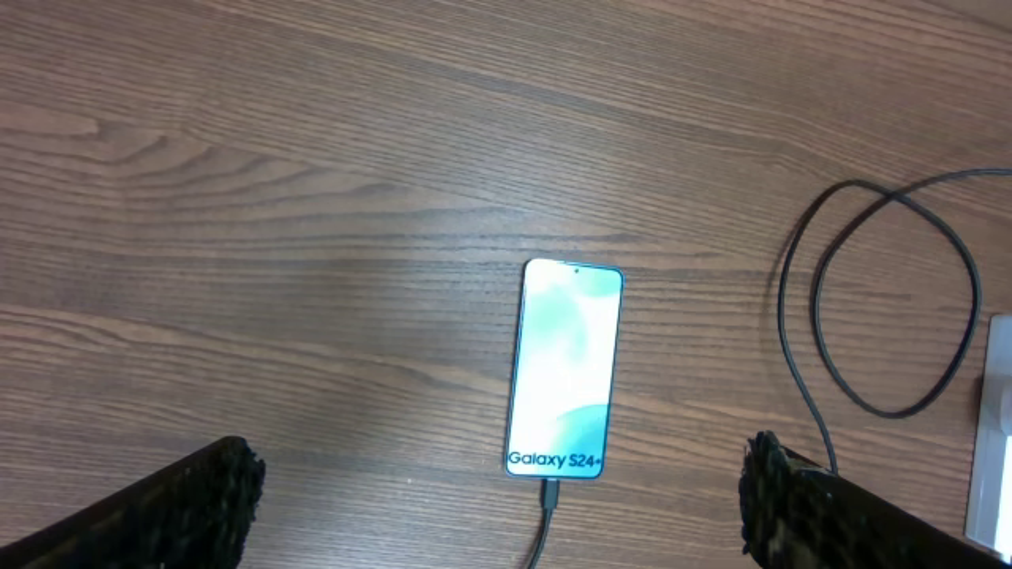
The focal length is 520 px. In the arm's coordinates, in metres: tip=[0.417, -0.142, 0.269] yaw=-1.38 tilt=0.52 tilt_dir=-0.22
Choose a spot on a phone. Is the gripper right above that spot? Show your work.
Phone: pixel (571, 301)
Where the gripper would land: (419, 337)
Offset right in the image ≈ 0.109 m
Offset up in the image ≈ 0.026 m
Image right, in the arm's axes = (cos(yaw), sin(yaw)) = (cos(-1.38), sin(-1.38)) = (0.190, -0.982)
Image up, in the arm's axes = (-sin(yaw), cos(yaw)) = (0.982, 0.190)
Move = offset right * image right + offset up * image up = 0.109 * (0.190, -0.982) + 0.026 * (0.982, 0.190) = (0.046, -0.102) m
New position = tip + move = (0.417, -0.142) + (0.046, -0.102) = (0.463, -0.244) m
Distance to move = sqrt(0.046^2 + (-0.102)^2) = 0.112 m
Lined up (within 0.02 m)? 0.112 >= 0.02, so no
